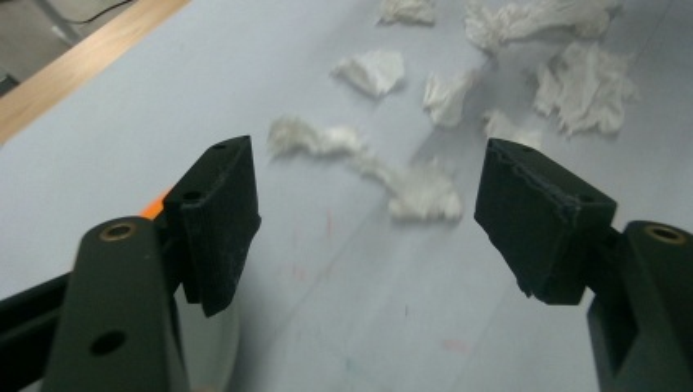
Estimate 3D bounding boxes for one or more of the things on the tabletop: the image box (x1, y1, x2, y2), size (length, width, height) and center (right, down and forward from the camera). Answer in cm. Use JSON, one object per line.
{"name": "crumpled white tissue", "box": [534, 42, 639, 136], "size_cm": [6.4, 6.2, 3.2], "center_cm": [16.4, -7.4, 24.0]}
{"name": "crumpled white tissue", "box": [268, 116, 364, 157], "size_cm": [6.8, 1.9, 1.9], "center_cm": [-2.2, -4.2, 25.4]}

